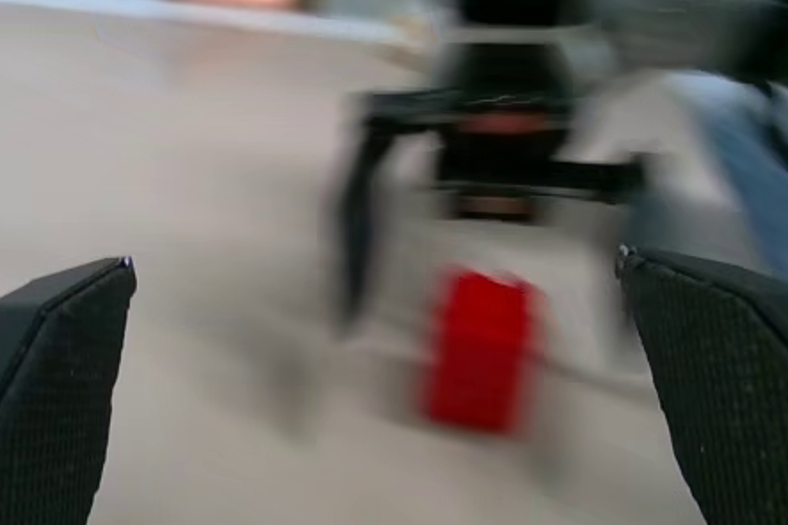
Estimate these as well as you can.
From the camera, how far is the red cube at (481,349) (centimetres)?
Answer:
Roughly 20.6 cm.
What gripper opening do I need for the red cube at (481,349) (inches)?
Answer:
Something like 1.1 in.
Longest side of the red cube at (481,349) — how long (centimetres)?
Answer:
I'd guess 4.8 cm.
